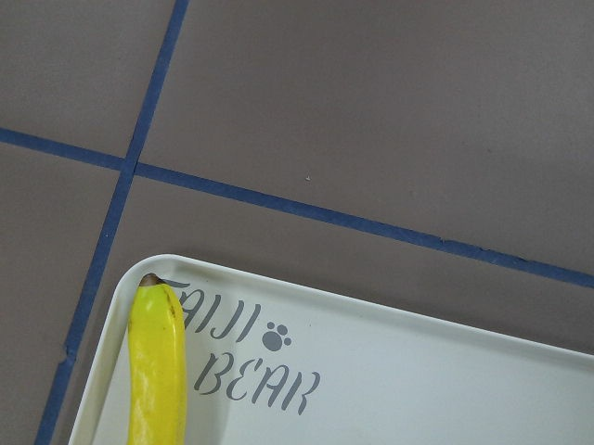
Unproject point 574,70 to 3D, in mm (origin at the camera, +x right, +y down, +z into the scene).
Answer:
(226, -126, 350)

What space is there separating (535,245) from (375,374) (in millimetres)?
154

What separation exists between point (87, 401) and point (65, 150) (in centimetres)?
17.4

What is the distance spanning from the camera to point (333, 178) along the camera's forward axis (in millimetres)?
321

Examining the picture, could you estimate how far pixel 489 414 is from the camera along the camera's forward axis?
0.300m

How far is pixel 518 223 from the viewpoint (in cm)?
32.5

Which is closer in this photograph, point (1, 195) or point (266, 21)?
point (1, 195)

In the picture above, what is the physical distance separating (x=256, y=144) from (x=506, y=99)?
0.658 ft

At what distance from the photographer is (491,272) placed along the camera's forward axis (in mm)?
318

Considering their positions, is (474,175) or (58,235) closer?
(58,235)

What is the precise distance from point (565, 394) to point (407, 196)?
0.180 m

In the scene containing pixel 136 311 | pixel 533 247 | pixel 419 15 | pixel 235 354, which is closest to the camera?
pixel 136 311

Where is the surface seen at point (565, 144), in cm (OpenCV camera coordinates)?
(21.1, -6.4, 33.9)

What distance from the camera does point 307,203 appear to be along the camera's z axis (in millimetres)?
317

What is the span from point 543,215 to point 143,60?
1.066ft

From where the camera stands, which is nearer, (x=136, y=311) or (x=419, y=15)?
(x=136, y=311)

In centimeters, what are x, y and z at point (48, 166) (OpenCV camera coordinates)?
(-17.8, -4.2, 30.8)

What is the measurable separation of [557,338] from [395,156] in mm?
178

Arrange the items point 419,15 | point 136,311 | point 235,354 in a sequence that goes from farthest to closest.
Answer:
point 419,15 > point 235,354 > point 136,311

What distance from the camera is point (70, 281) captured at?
296 millimetres

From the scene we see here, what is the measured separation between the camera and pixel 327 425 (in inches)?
11.49

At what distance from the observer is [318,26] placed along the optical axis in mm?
340

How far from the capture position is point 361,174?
323mm
